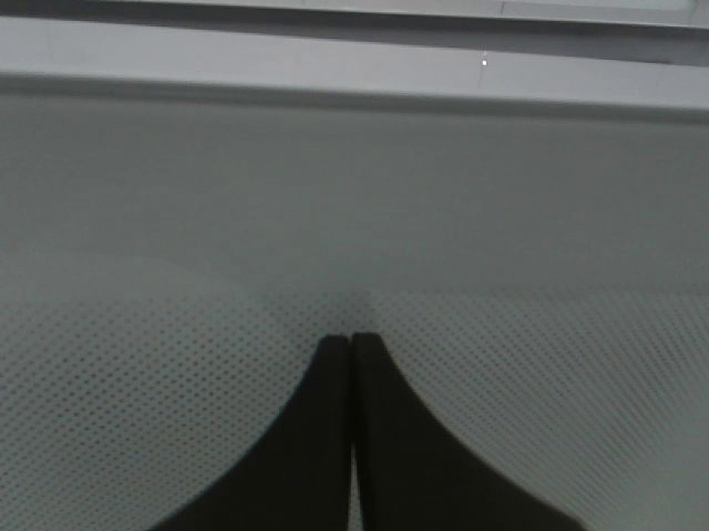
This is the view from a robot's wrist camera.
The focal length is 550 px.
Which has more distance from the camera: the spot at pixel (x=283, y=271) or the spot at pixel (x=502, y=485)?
The more distant is the spot at pixel (x=283, y=271).
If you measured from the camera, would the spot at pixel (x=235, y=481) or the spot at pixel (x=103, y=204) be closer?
Going with the spot at pixel (x=235, y=481).
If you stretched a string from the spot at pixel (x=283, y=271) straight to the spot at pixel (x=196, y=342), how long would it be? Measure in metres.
I get 0.026 m.
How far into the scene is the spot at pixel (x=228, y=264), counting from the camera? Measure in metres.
Looks like 0.121 m.
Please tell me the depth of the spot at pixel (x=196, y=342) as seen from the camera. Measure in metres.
The camera is 0.126 m from the spot at pixel (x=196, y=342).
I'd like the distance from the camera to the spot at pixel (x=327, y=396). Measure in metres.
Maybe 0.091 m.
